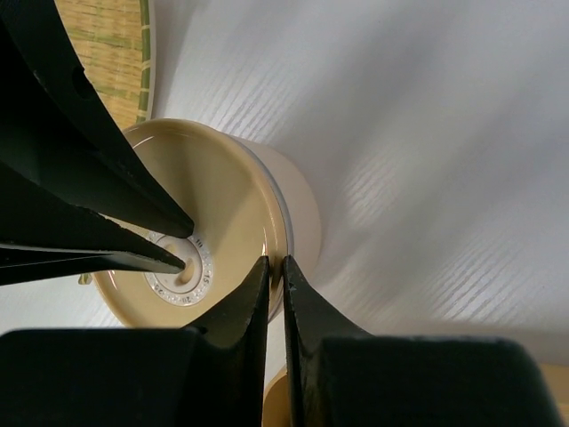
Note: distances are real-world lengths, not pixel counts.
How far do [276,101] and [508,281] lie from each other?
165mm

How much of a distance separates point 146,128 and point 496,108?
17.1 centimetres

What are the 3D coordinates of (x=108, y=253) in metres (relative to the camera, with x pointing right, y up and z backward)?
(-0.057, -0.012, -0.113)

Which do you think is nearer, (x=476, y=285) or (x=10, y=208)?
(x=10, y=208)

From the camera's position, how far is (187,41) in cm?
23.6

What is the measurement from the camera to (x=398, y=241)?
19.7 cm

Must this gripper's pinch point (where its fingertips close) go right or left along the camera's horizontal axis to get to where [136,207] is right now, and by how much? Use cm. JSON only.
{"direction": "left", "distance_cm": 5.5}

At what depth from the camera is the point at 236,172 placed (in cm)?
14.5

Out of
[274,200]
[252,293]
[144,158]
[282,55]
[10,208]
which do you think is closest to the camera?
[10,208]

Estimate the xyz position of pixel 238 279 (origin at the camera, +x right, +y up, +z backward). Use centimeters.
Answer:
(-2.0, -2.8, -15.5)

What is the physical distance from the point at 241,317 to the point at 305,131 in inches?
5.90

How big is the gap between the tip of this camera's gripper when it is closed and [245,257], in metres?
0.013

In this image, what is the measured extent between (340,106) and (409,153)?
4.8cm

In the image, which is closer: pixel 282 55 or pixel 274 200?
pixel 274 200

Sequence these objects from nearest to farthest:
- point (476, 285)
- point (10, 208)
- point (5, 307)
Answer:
1. point (10, 208)
2. point (476, 285)
3. point (5, 307)

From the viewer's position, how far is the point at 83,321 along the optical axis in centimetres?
29.6

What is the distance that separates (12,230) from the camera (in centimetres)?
7.8

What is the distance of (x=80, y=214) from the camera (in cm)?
10.0

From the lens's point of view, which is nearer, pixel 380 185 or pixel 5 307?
pixel 380 185

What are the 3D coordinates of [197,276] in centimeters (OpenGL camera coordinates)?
(-4.1, -2.8, -16.6)

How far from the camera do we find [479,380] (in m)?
0.032

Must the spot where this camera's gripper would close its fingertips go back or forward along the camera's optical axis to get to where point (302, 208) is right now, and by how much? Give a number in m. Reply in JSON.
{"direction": "forward", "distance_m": 0.046}

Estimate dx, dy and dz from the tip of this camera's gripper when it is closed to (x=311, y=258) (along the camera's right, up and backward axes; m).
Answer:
(0.020, -0.004, -0.056)

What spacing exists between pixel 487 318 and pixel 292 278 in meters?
0.132

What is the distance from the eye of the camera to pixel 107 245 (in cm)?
11.0

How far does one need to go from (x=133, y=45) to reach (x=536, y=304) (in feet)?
0.954

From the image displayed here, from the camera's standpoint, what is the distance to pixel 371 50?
194 mm
